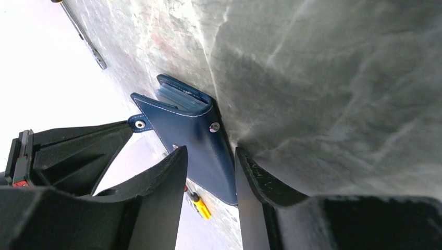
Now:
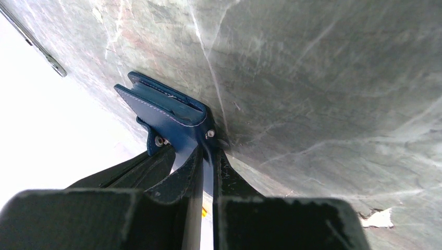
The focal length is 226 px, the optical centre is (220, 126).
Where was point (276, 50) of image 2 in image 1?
[251, 60]
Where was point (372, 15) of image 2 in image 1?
[302, 39]
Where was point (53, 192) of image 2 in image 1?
on the gripper
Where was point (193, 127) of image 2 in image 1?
[196, 117]
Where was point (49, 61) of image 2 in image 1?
[94, 54]
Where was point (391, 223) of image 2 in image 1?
hidden
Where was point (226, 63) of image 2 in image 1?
[220, 67]
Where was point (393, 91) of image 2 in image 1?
[323, 97]
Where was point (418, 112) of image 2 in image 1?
[340, 115]
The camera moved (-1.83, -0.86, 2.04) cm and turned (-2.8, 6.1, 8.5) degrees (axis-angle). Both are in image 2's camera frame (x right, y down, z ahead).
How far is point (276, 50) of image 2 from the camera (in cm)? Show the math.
In image 1: (251, 60)
Lens distortion: small
With the camera's turn undone = (251, 60) rotated by (2.8, -6.1, -8.5) degrees = (216, 46)
Disparity in x = 216 - 276 = -60 px
Pixels from centre = 216 - 220 = -4 px
Depth = (focal length × move right - pixels from centre × move ahead) / disparity = (226 × (-1.83) - (-4) × 2.04) / (-60) = (-413.58 - (-8.16)) / (-60) = -405.42 / (-60) = 6.8 cm
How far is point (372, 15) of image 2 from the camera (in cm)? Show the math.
In image 1: (302, 39)
Lens distortion: small
With the camera's turn undone = (302, 39) rotated by (2.8, -6.1, -8.5) degrees = (263, 19)
Disparity in x = 263 - 372 = -109 px
Pixels from centre = 263 - 220 = 43 px
Depth = (focal length × move right - pixels from centre × move ahead) / disparity = (226 × (-1.83) - 43 × 2.04) / (-109) = (-413.58 - 87.72) / (-109) = -501.3 / (-109) = 4.6 cm
